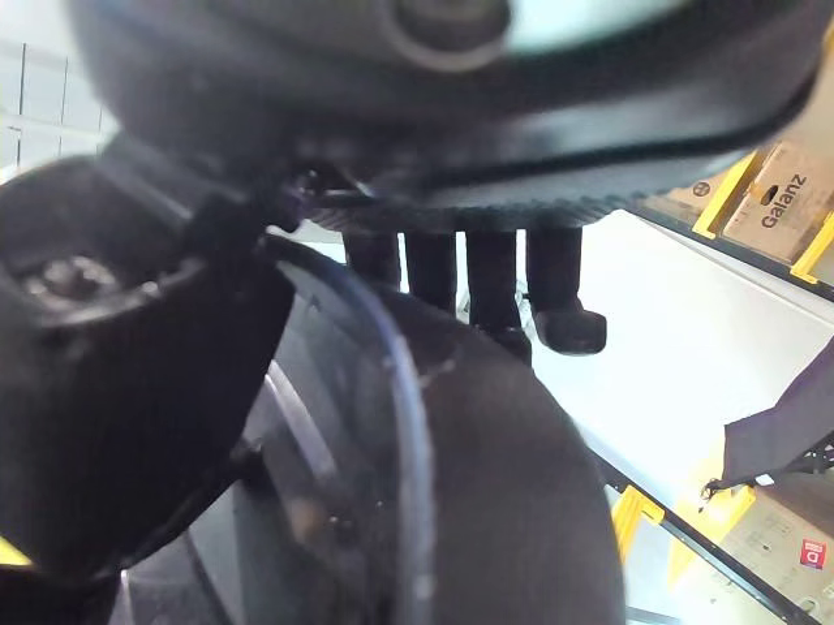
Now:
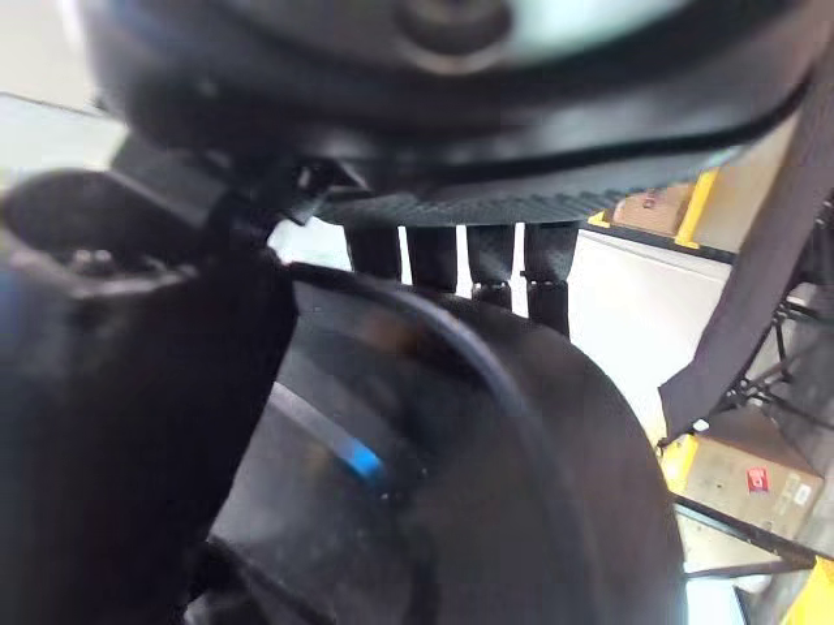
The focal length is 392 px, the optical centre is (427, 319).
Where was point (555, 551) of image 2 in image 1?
out of view
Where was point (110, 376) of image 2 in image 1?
moved
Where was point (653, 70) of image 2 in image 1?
on the gripper
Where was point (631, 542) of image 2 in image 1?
out of view
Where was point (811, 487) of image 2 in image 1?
out of view
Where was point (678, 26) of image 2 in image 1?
on the gripper
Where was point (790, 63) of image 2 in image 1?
on the gripper
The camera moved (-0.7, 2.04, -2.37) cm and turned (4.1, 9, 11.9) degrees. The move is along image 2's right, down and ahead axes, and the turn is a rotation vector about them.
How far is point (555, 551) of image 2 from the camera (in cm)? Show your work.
Match in image 1: out of view, so can't triangulate
Depth by eye ~ 6.2 cm
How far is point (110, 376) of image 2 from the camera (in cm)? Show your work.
Match in image 1: it moved, so can't triangulate
Depth by eye ~ 4.8 cm
